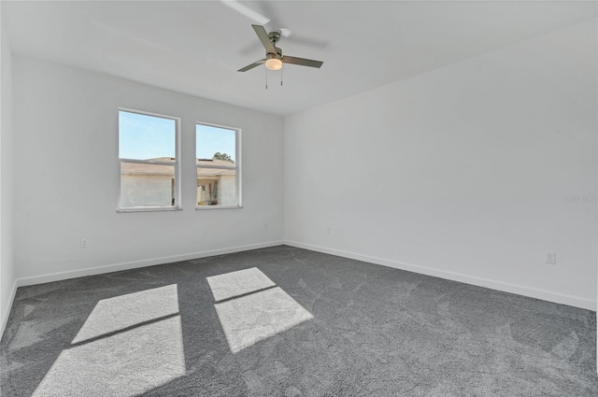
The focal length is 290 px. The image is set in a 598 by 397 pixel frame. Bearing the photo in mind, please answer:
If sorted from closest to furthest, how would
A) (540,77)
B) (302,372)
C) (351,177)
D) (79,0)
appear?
(302,372) < (79,0) < (540,77) < (351,177)

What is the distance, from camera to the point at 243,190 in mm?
5586

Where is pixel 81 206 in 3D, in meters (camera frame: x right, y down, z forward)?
(-2.89, 0.11, 3.82)

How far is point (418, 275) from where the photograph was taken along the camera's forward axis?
3.93 metres

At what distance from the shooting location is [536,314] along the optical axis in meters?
2.66

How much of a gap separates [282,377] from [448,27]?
134 inches

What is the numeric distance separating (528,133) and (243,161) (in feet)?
14.2

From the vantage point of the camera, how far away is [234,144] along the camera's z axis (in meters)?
5.57

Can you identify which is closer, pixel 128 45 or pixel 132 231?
pixel 128 45

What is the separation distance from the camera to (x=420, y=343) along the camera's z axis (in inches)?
84.8

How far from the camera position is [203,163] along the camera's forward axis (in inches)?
199

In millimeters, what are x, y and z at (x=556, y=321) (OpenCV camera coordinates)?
(2246, 1076, 2510)

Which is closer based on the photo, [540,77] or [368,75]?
[540,77]

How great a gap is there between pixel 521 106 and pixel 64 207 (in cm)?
561

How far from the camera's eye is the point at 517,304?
2904 millimetres

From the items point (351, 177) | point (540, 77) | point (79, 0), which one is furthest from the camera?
point (351, 177)

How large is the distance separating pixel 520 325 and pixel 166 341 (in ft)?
9.53

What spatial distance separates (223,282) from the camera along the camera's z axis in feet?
11.8

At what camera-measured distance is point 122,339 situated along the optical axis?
2207 millimetres

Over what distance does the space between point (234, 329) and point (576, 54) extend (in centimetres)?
414

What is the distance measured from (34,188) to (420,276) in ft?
16.5

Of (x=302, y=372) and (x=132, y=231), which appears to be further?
(x=132, y=231)

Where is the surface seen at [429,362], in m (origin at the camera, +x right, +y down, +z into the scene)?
(0.86, 1.09, 1.91)
